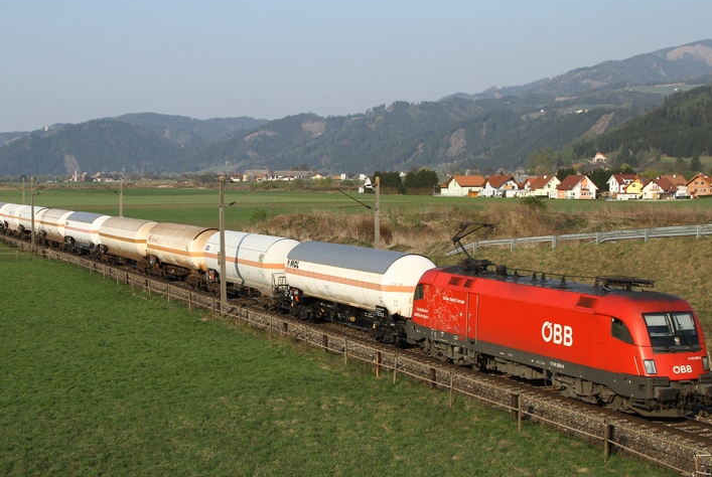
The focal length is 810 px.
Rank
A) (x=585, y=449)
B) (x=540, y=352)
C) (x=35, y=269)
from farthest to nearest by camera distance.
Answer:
(x=35, y=269)
(x=540, y=352)
(x=585, y=449)

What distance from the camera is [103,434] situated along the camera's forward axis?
23087 mm

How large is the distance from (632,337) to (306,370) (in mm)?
12567

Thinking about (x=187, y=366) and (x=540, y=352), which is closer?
(x=540, y=352)

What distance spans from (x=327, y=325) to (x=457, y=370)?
11.9 metres

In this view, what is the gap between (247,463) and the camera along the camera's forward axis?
20897mm

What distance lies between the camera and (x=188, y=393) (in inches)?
1083

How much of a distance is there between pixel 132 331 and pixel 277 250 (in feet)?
29.7

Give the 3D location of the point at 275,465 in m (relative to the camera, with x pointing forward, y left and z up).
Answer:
(20.72, 2.10, -5.91)

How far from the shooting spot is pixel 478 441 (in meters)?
22.3

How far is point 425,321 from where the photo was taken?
31.8 m

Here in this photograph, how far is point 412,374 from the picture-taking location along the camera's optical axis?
28014 millimetres

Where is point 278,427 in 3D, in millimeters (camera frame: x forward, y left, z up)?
(23872, 2319, -5653)

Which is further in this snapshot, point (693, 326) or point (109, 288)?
point (109, 288)

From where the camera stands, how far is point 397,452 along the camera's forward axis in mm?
21707

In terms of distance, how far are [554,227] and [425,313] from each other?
40.8m

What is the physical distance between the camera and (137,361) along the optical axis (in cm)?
3219

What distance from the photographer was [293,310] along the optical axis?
4200cm

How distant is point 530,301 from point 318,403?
25.1 feet

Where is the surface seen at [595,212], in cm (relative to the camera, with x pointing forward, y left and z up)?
(7593, -2220, 233)

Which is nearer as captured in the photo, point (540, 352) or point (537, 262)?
point (540, 352)

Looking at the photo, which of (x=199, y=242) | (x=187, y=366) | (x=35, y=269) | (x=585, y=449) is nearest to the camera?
(x=585, y=449)

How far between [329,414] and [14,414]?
32.6ft
